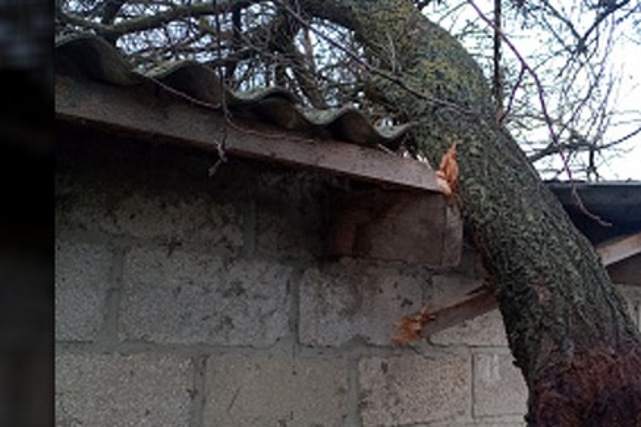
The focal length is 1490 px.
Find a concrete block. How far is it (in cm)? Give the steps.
Position in the image: (203, 298)
Endpoints: (122, 294), (288, 305)
Apparent span = sqrt((288 - 122)^2 + (305 - 294)^2) = 166 px
Real span ≈ 36.6 cm
Depth = focal length * real span / apparent span = 1490 * 36.6 / 166 = 328.5 cm
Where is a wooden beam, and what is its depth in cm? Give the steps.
Position in the image: (239, 141)
Endpoints: (57, 94), (436, 179)
Apparent span = sqrt((436 - 57)^2 + (179 - 94)^2) = 388 px
Real span ≈ 75.3 cm
Depth = focal length * real span / apparent span = 1490 * 75.3 / 388 = 289.2 cm
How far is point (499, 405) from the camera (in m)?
4.126
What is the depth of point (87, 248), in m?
3.032
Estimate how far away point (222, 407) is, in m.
3.289
